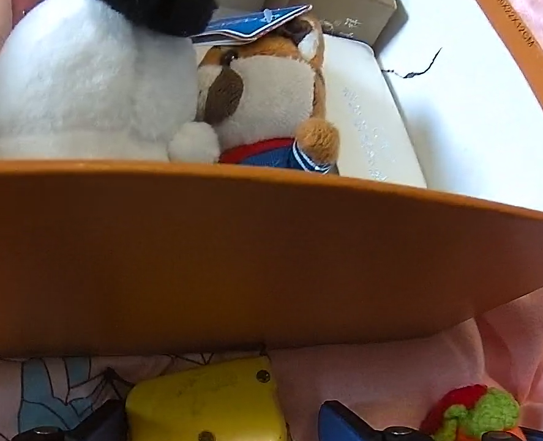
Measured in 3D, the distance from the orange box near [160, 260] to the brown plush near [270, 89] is 0.087 metres.
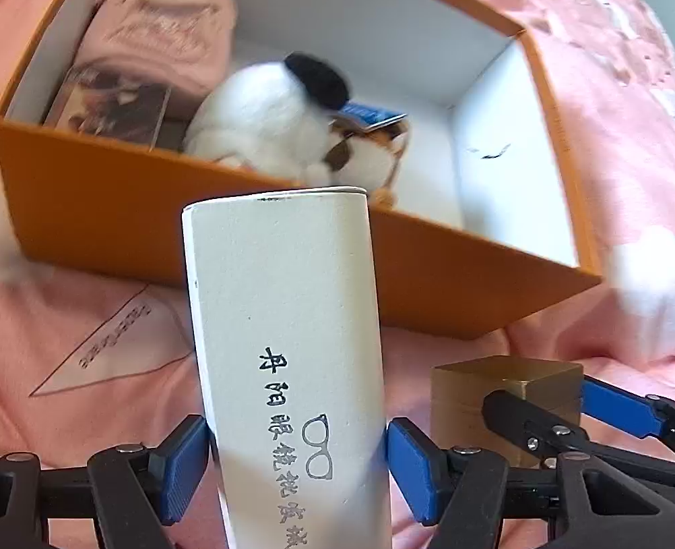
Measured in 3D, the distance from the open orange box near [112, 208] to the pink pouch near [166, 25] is 0.137 metres.
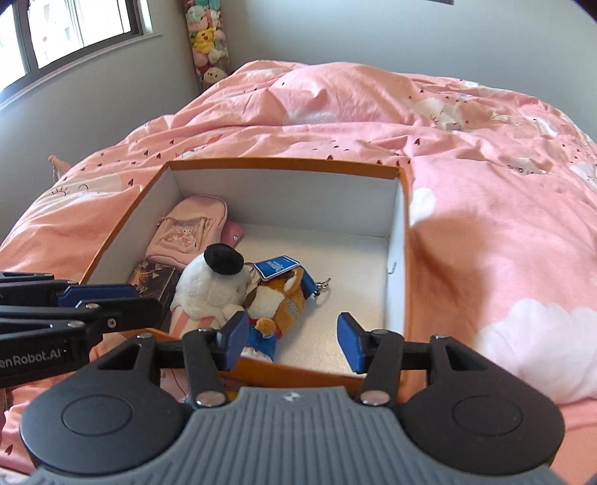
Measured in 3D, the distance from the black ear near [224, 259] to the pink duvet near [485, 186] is 0.300 metres.
